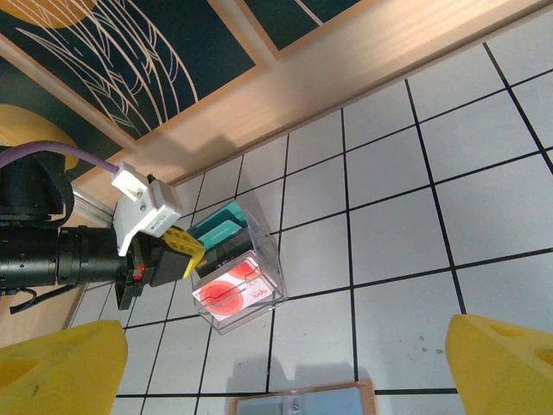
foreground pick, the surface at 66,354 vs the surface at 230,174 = the surface at 66,354
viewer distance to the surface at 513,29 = 41.5 cm
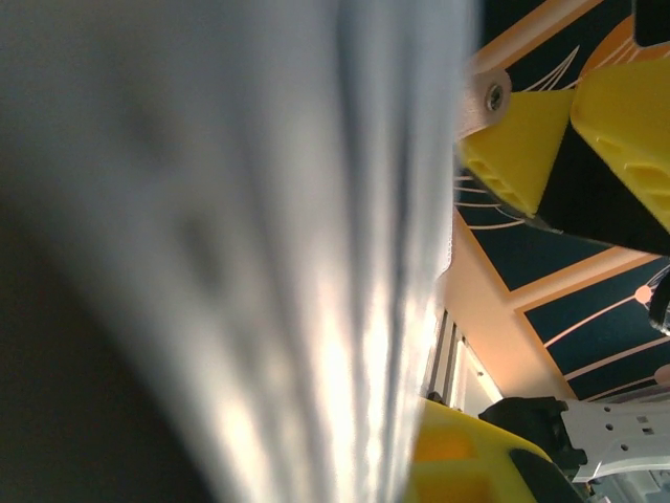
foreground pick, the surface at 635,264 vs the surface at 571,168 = the surface at 571,168
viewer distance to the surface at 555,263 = 64.3 cm
